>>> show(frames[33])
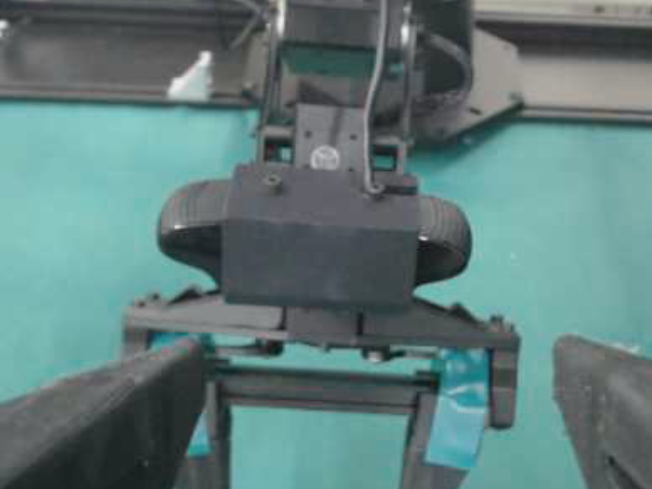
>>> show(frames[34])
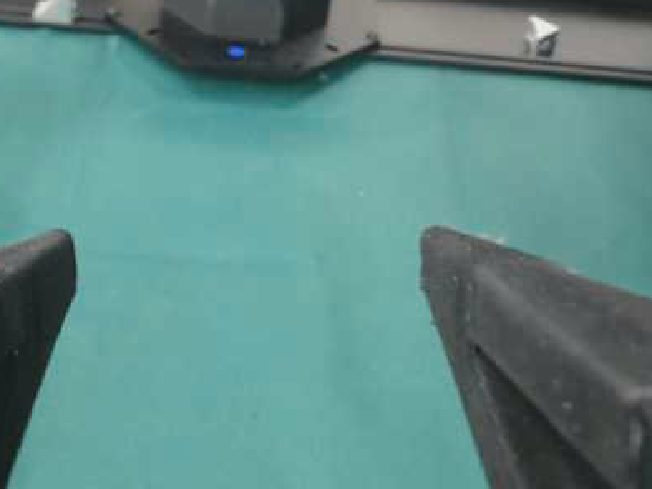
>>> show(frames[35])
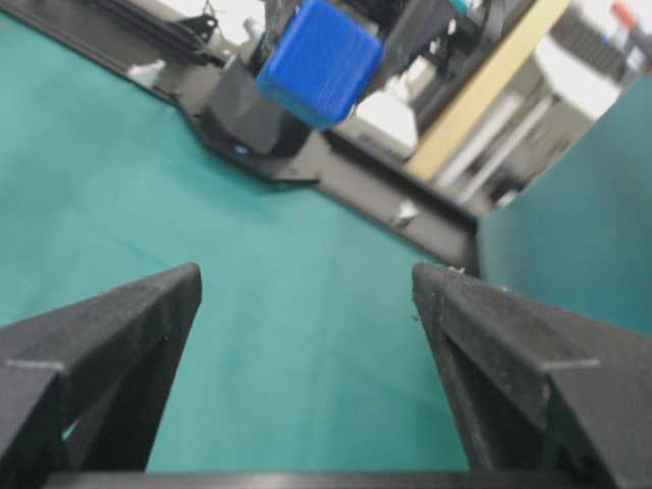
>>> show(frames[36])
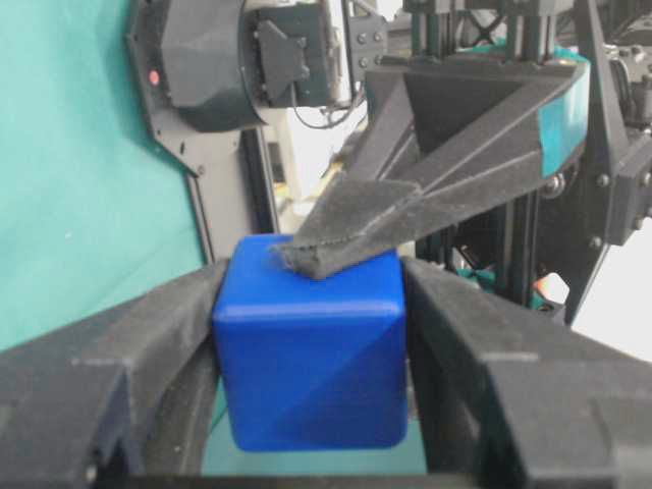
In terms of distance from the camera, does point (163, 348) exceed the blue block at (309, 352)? no
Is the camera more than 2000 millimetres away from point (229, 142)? no
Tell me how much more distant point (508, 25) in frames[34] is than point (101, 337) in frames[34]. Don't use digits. three hundred three millimetres
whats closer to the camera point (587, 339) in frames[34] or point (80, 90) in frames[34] point (587, 339) in frames[34]
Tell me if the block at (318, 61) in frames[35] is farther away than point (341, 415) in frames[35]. no
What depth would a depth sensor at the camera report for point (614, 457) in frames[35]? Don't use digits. seventy-five millimetres
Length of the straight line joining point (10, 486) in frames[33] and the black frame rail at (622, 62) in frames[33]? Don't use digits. seven hundred eighty-one millimetres
